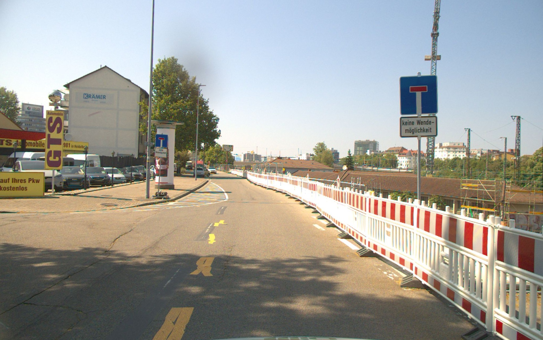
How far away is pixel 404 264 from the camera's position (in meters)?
6.83

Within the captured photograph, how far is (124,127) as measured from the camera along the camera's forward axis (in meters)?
68.4

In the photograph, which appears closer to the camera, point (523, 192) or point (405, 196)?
point (523, 192)

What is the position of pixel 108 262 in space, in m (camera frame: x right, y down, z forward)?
(-2.71, 1.47, 7.38)

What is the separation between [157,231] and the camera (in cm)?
1105

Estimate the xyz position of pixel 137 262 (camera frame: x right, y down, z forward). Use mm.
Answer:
(-2251, 1478, 7417)

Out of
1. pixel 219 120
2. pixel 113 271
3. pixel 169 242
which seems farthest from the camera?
pixel 219 120

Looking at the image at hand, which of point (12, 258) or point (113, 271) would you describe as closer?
point (113, 271)

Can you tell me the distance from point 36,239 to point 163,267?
413 centimetres

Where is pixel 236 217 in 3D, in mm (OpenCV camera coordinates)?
(-1281, 1544, 14848)

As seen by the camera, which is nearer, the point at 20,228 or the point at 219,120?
the point at 20,228

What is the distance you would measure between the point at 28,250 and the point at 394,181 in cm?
6706

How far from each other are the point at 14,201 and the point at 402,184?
2252 inches

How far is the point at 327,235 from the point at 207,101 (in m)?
65.7

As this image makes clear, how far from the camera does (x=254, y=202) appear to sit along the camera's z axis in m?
21.6

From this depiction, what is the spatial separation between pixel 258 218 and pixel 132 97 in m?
59.1

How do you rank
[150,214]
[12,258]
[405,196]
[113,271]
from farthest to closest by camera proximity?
[405,196] → [150,214] → [12,258] → [113,271]

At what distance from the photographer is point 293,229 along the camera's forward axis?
11.7 m

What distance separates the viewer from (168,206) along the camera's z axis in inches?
761

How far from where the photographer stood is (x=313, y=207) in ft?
62.3

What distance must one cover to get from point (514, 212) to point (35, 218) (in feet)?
143

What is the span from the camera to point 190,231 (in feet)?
36.4

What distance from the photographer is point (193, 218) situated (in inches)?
561
